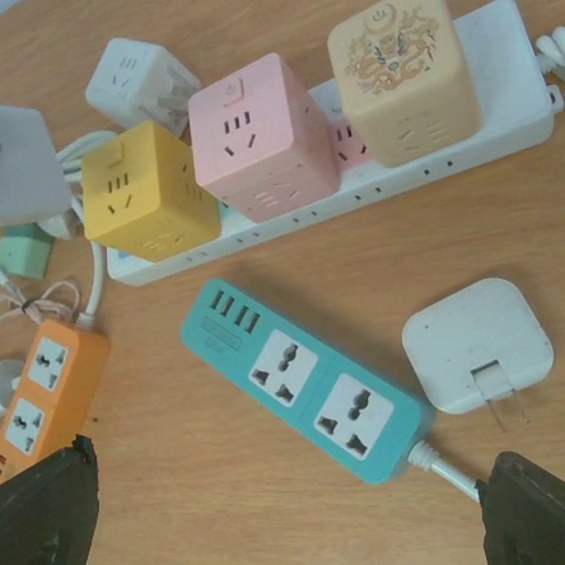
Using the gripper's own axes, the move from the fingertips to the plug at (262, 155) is 1.4 centimeters left, 2.9 centimeters up and 18.2 centimeters forward.
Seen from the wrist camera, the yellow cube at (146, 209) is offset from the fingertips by 8.0 centimeters left.
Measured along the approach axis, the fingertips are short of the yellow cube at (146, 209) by 20.0 centimeters.
